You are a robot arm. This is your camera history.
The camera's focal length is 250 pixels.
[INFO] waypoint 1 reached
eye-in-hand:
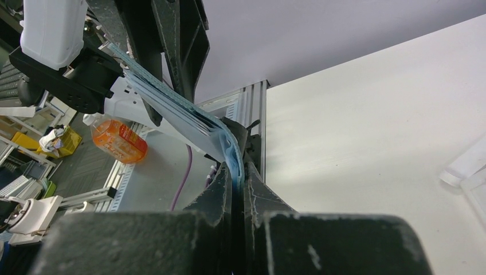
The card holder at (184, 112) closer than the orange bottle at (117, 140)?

Yes.

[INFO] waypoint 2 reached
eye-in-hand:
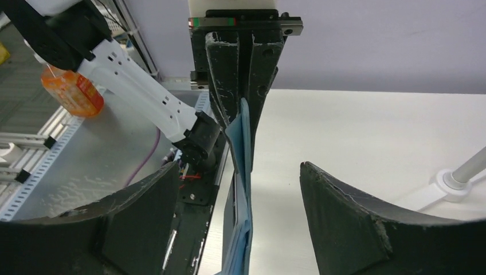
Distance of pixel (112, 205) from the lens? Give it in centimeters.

8 cm.

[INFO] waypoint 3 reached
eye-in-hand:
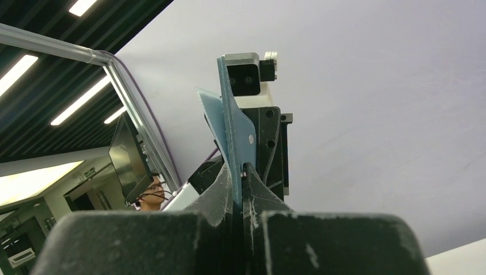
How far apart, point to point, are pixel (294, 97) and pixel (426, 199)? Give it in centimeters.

41 cm.

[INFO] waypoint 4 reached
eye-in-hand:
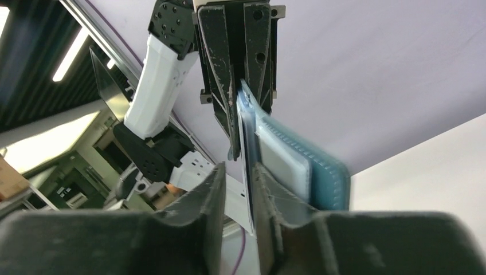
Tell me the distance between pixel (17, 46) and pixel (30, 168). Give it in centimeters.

258 cm.

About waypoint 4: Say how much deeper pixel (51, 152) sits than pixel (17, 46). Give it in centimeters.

188 cm.

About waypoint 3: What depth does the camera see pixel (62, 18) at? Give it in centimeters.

204 cm.

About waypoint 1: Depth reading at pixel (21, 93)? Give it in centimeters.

49 cm.

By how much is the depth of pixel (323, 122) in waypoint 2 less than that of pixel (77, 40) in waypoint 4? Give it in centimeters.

226 cm.

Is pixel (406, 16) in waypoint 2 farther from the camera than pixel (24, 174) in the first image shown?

No.

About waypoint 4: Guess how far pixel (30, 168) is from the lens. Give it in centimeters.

410 cm.

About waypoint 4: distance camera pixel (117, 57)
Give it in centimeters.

75 cm.

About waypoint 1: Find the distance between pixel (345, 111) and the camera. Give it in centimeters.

54 cm.

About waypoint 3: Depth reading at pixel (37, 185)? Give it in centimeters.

422 cm.

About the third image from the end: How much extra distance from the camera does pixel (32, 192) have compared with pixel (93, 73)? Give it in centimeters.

24 cm.

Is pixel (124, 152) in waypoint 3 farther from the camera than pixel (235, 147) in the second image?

Yes.

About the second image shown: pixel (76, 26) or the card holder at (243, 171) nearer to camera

The card holder at (243, 171).

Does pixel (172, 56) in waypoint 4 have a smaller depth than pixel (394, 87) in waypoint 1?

Yes.

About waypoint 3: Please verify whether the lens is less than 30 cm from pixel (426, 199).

No.

